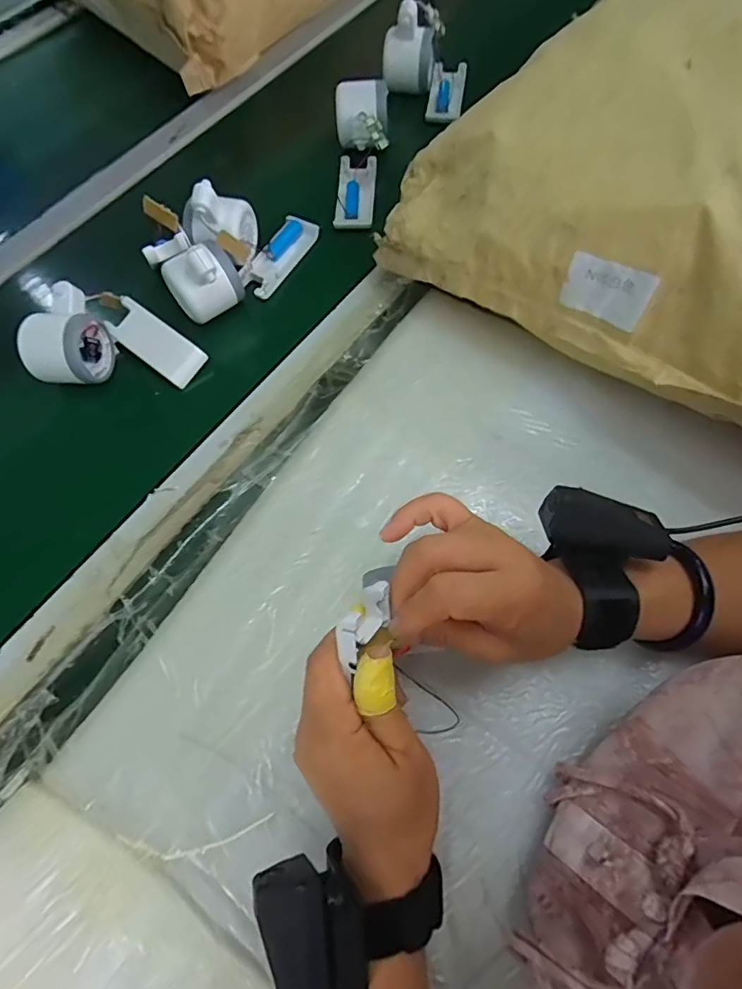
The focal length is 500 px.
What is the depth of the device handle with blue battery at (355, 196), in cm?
53.2
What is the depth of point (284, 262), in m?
0.496
